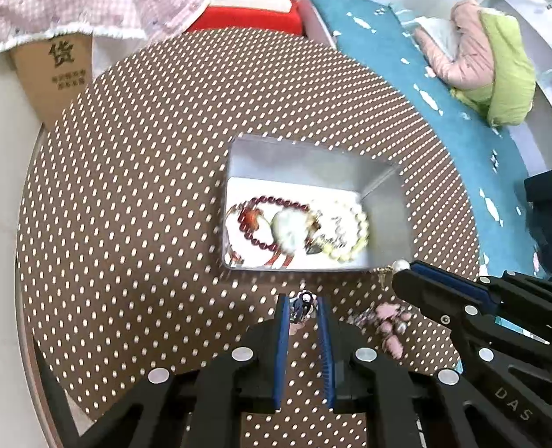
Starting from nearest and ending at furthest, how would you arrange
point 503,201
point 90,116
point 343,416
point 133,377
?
point 133,377
point 343,416
point 90,116
point 503,201

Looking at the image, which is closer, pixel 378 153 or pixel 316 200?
pixel 316 200

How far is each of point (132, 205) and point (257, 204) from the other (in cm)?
11.8

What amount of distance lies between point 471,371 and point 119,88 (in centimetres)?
39.2

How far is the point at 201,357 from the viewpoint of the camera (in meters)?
0.196

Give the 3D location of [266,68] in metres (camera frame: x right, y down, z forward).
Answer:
(-0.018, -0.207, 0.319)

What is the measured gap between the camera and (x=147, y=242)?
0.709 feet

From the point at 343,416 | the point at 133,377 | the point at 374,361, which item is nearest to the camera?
the point at 374,361

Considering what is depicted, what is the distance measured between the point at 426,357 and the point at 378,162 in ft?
0.716

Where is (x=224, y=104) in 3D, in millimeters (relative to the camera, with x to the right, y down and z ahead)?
(-61, -135, 282)

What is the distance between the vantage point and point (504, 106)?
0.846m

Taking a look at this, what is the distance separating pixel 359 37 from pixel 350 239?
1.081m

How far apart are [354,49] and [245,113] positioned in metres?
0.877

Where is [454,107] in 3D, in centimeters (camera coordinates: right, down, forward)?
(79.0, -54.5, 95.0)

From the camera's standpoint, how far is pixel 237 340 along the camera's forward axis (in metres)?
0.208

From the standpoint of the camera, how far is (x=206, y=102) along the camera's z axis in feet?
0.917

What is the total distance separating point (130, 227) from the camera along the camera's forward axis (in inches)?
8.50

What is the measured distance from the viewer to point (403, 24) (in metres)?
1.125

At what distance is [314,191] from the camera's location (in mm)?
270

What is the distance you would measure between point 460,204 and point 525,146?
1436mm

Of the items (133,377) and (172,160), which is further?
(172,160)

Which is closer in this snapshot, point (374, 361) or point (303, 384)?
point (374, 361)

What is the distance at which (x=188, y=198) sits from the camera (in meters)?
0.238
